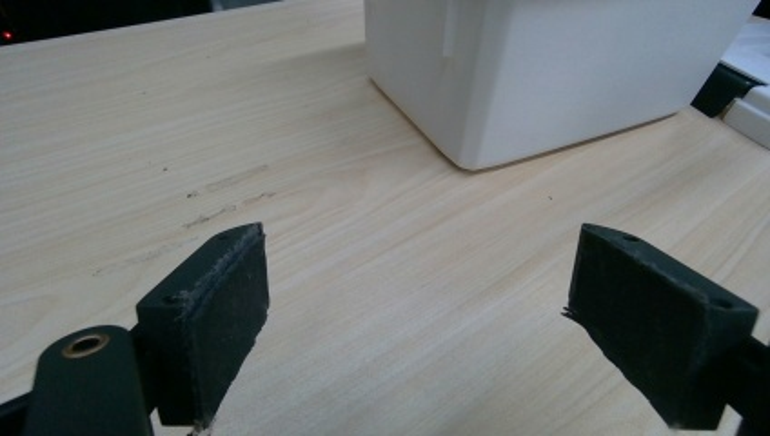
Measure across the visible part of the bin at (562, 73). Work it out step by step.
True size ≈ 24.5 cm
Edge pixels: (375, 85), (703, 85)
Apparent size = 703 - 375 = 328 px
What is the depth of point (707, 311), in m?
0.06
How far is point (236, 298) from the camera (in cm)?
8.3
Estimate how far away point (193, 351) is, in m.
0.07
